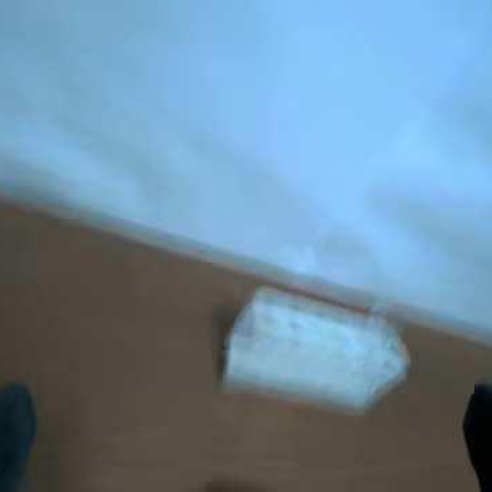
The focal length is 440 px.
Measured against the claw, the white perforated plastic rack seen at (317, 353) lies right.
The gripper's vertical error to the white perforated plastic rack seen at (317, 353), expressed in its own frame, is 0.23 metres down.
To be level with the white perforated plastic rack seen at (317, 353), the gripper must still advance 0.29 metres.
